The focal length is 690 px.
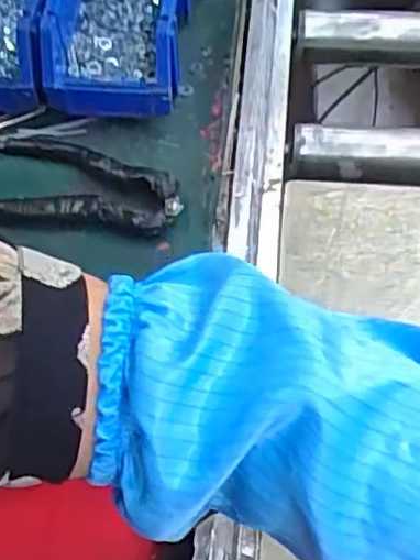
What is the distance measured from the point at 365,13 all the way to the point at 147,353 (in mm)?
589

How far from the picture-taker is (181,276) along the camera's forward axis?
0.831 ft

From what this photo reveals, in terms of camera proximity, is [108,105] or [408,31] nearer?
[108,105]

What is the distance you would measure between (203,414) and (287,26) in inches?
21.48

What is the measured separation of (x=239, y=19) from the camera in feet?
2.149

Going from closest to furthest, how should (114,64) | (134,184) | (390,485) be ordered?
1. (390,485)
2. (134,184)
3. (114,64)

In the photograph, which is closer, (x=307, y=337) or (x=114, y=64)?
(x=307, y=337)

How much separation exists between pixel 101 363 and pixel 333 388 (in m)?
0.075

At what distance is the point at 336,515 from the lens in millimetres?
201

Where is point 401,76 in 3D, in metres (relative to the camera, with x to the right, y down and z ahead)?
(0.310, -0.326, 1.160)

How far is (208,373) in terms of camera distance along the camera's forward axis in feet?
0.712

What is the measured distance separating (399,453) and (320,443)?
0.026 meters

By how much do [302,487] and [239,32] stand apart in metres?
0.537

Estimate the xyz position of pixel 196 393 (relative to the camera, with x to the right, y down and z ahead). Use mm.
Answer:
(-4, 36, 213)

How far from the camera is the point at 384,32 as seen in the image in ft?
2.315

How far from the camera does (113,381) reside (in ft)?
0.725

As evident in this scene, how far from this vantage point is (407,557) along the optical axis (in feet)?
0.654

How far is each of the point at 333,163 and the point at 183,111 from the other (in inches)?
5.63

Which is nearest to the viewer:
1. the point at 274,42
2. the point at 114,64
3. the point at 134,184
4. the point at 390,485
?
the point at 390,485

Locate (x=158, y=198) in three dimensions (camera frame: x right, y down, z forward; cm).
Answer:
(-3.8, -6.0, 52.4)

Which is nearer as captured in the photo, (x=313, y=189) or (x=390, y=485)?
(x=390, y=485)

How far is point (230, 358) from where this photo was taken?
221 millimetres

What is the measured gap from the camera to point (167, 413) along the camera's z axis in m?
0.207
